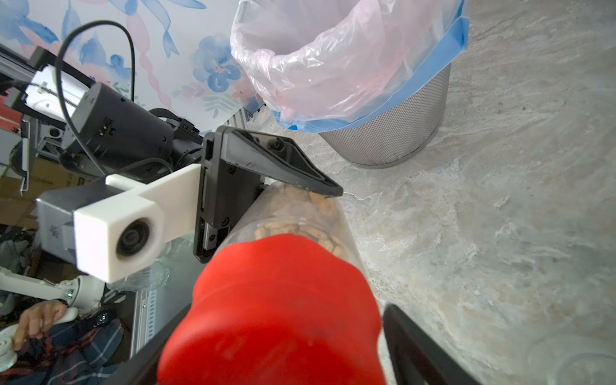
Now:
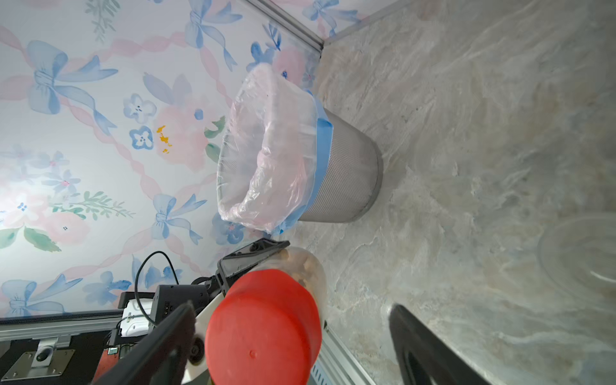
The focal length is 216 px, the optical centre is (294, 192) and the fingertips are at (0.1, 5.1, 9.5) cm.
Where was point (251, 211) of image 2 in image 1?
[287, 78]
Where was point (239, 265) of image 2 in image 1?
[253, 162]
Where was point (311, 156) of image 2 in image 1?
[409, 68]
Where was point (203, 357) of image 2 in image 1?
[142, 251]
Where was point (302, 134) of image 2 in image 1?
[429, 27]
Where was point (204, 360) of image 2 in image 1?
[145, 259]
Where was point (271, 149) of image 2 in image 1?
[394, 11]
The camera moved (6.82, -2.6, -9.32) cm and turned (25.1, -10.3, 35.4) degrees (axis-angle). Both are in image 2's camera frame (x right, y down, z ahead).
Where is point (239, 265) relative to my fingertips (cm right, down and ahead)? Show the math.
In image 1: (253, 162)
Lens distortion: small
Corrected for the turn = (253, 162) rotated by (-25.1, 10.3, -35.4) degrees = (309, 272)
Parallax in x = 309 - 239 = 70 px
Pixels from centre = 309 - 294 = 15 px
Depth = (focal length * move right - pixels from centre * move ahead) / parallax = (216 * 6.82 - 15 * (-9.32)) / 70 = (1473.12 - (-139.8)) / 70 = 1612.92 / 70 = 23.0 cm
Right of the camera ≈ -5.8 cm
Down from the camera ≈ 7.2 cm
From the fingertips = (right, down, depth) - fingertips = (-5.8, 7.2, 23.0) - (0.1, 5.1, 9.5) = (-5.9, 2.1, 13.5) cm
Is that point where the fingertips would close? no
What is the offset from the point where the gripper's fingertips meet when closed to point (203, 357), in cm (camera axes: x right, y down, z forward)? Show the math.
In image 1: (142, 251)
Lens distortion: small
Corrected for the turn = (142, 251) rotated by (-25.1, 10.3, -35.4) degrees = (258, 453)
Parallax in y = 453 - 357 = 96 px
Pixels from centre = 453 - 192 = 261 px
Depth = (focal length * move down - pixels from centre * move ahead) / parallax = (216 * (-2.6) - 261 * (-9.32)) / 96 = (-561.6 - (-2432.52)) / 96 = 1870.92 / 96 = 19.5 cm
Right of the camera ≈ -8.2 cm
Down from the camera ≈ 13.9 cm
From the fingertips = (right, down, depth) - fingertips = (-8.2, 13.9, 19.5) - (0.1, 5.1, 9.5) = (-8.3, 8.8, 10.0) cm
Is that point where the fingertips would close? no
